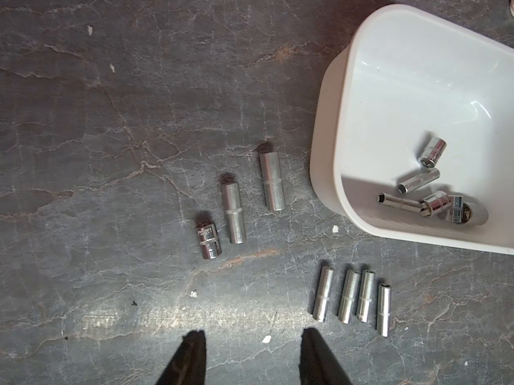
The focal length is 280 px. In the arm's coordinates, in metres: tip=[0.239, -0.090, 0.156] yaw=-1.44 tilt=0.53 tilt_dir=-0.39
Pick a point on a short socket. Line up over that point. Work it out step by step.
Short socket: pixel (434, 149)
Where the gripper would land: (206, 249)
Gap right in the picture ~ 0.235 m
Gap up in the picture ~ 0.081 m
Picture right, in the arm's axes = (cos(yaw), sin(yaw)) = (cos(-1.44), sin(-1.44)) = (0.130, -0.991)
Picture up, in the arm's axes = (-sin(yaw), cos(yaw)) = (0.991, 0.130)
Move = gap right * picture right + gap up * picture up = 0.235 * (0.130, -0.991) + 0.081 * (0.991, 0.130) = (0.111, -0.222) m
New position = tip + move = (0.239, -0.090) + (0.111, -0.222) = (0.350, -0.312) m
Length of the move = sqrt(0.111**2 + (-0.222)**2) = 0.248 m
Lined up to begin with (within 0.02 m)? 0.248 >= 0.02, so no
